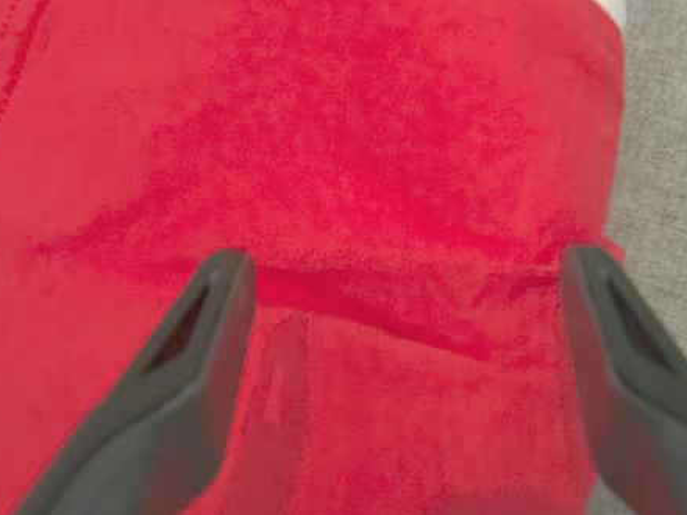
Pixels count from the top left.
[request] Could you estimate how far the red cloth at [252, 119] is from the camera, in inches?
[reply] about 5.6 inches
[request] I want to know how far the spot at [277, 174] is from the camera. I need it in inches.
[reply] about 5.5 inches
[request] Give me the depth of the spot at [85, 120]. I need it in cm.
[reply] about 15.5 centimetres
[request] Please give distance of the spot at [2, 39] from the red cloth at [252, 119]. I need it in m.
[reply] about 0.064 metres
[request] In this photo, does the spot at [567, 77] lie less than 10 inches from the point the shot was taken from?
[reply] yes
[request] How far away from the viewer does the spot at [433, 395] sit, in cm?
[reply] about 12.8 centimetres
